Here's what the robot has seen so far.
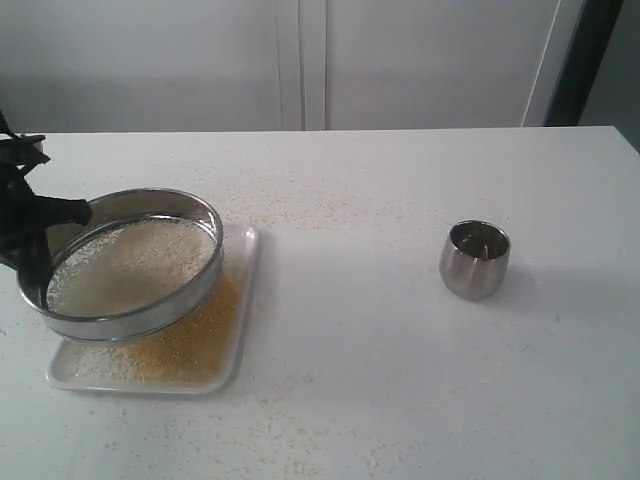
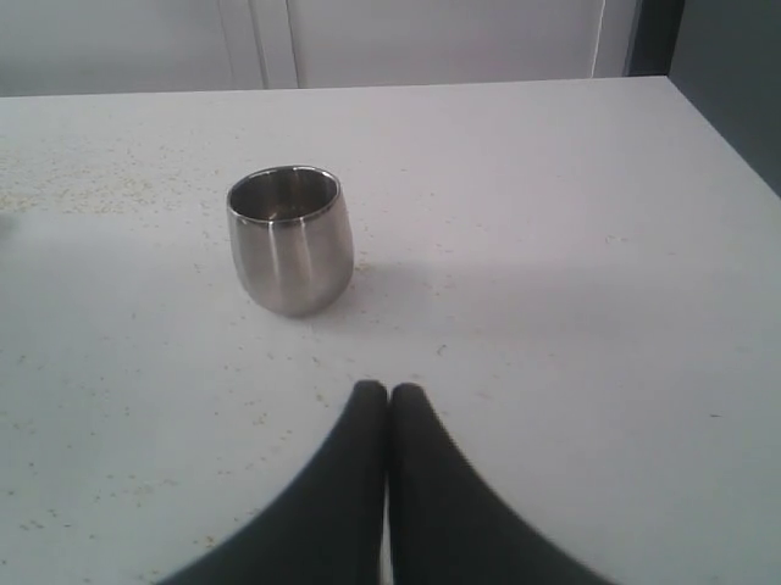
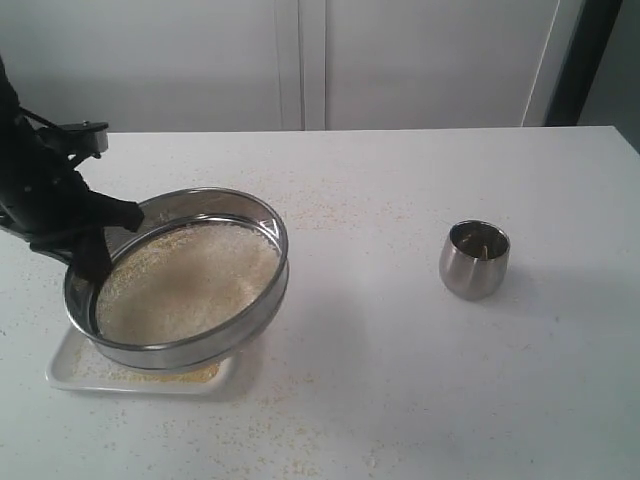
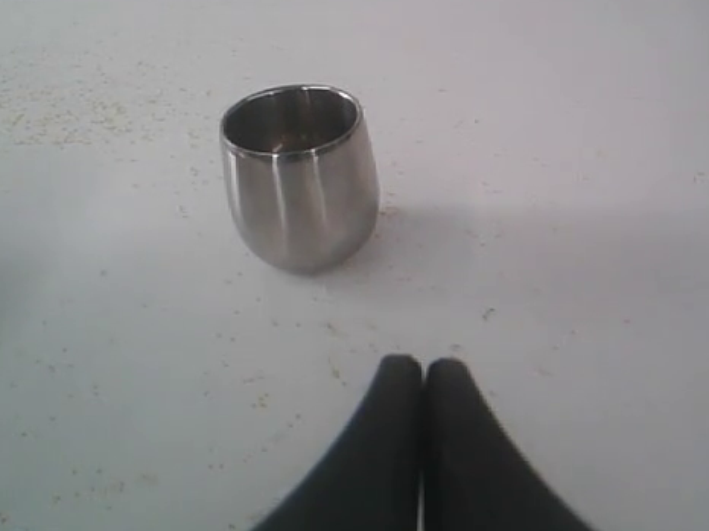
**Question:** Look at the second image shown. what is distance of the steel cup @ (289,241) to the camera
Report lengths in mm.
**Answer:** 352 millimeters

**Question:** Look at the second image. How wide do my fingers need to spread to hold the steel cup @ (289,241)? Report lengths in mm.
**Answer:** 74 millimeters

